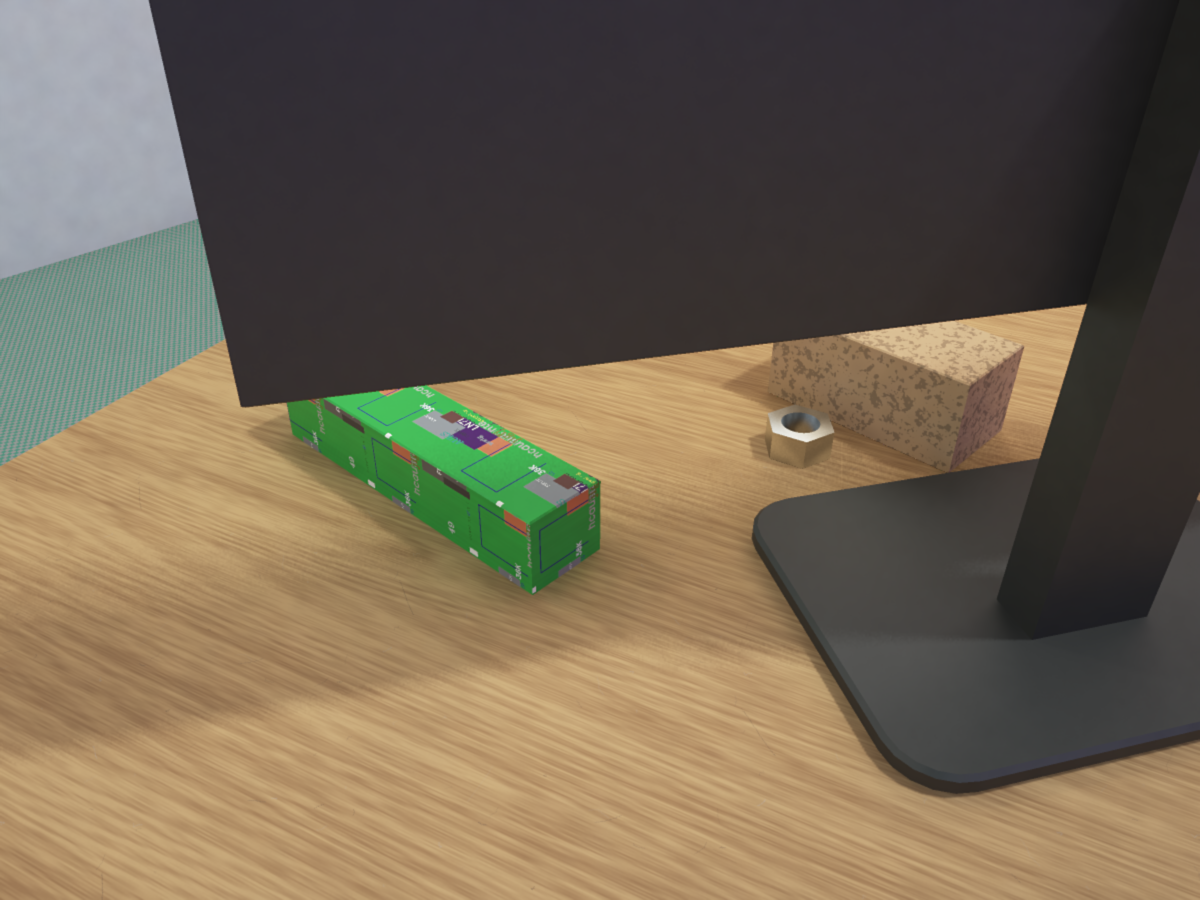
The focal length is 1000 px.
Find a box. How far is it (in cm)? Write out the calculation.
Location: (461, 478)
Endpoints: (416, 516), (482, 417)
Apparent span = sqrt((482 - 416)^2 + (516 - 417)^2) = 119 px
Real span: about 5.7 cm
Distance = focal length * real span / apparent span = 1000 * 5.7 / 119 = 47.9 cm
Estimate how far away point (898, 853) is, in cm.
33.6
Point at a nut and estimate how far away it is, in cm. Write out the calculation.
Location: (799, 436)
Endpoints: (766, 431), (832, 441)
Apparent span = sqrt((832 - 766)^2 + (441 - 431)^2) = 67 px
Real span: about 3.5 cm
Distance = focal length * real span / apparent span = 1000 * 3.5 / 67 = 52.2 cm
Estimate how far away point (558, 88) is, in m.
0.263
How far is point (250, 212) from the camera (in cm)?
26.0
